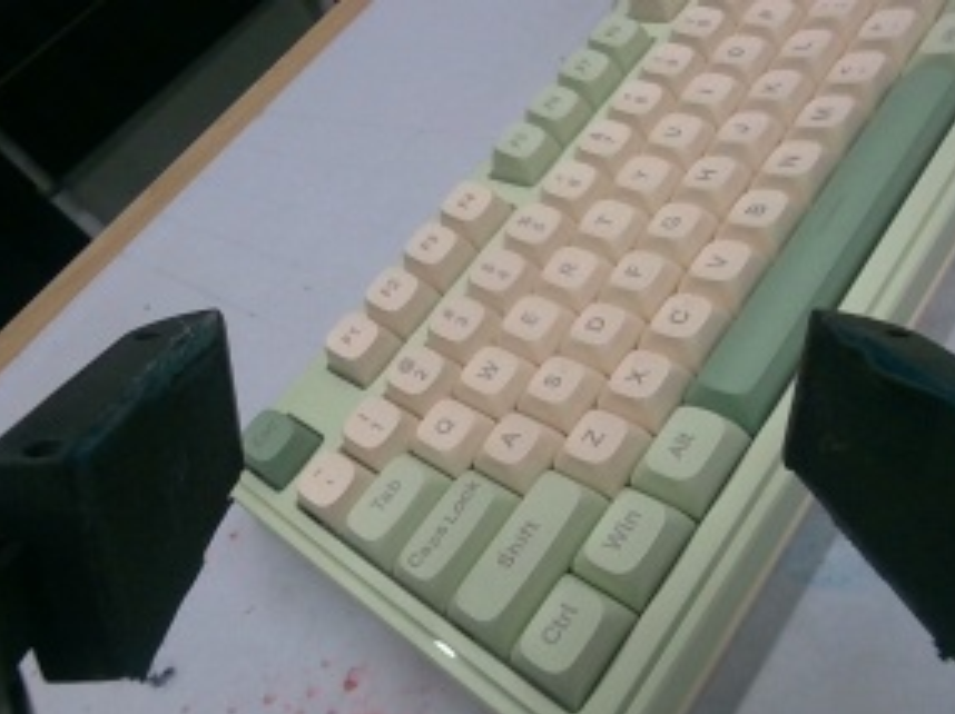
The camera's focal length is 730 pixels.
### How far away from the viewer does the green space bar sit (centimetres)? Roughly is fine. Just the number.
16

